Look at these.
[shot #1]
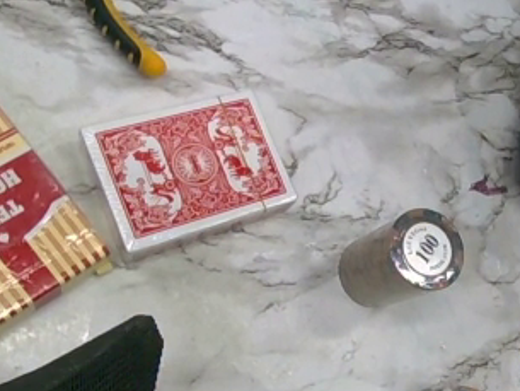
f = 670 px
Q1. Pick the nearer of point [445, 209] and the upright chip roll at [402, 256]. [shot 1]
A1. upright chip roll at [402, 256]

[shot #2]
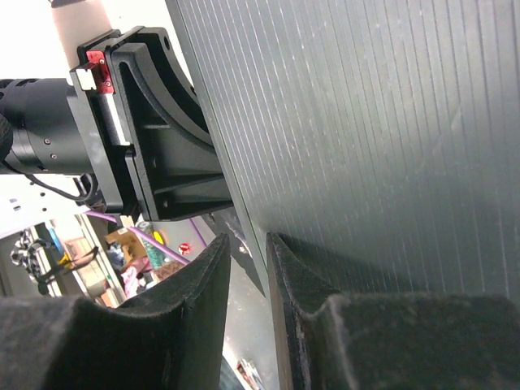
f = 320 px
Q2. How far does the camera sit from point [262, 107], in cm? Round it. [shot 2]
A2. 12

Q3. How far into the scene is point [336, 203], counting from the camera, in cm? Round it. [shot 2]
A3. 11

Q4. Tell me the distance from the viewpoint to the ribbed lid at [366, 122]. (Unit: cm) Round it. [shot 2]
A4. 9

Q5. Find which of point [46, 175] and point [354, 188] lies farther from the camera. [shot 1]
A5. point [354, 188]

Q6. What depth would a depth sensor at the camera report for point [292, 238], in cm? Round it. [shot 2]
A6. 13

